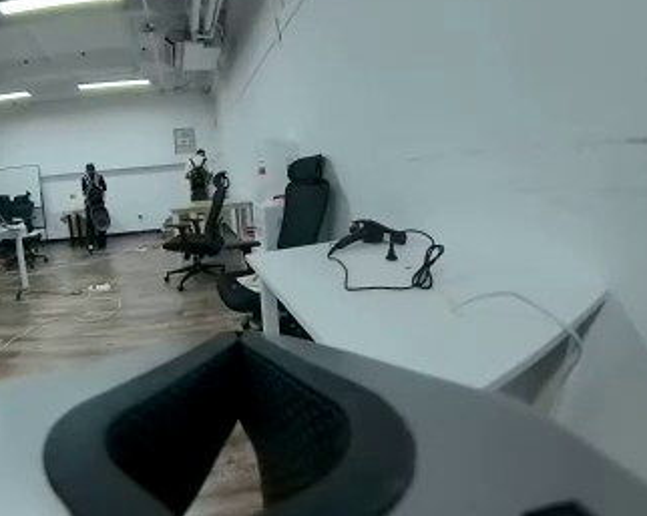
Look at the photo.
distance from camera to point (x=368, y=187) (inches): 55.3
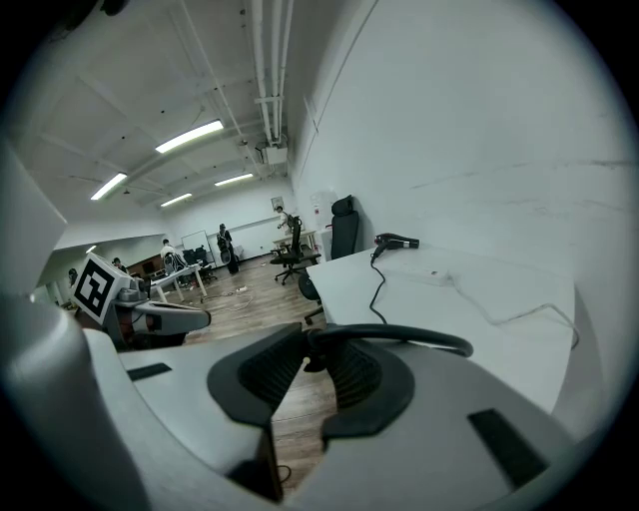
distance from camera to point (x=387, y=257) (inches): 26.6
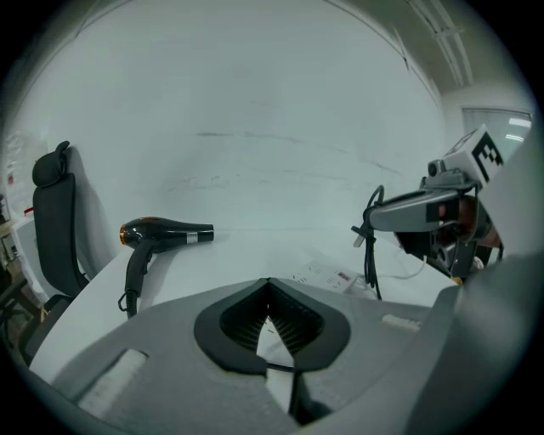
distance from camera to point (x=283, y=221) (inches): 18.4
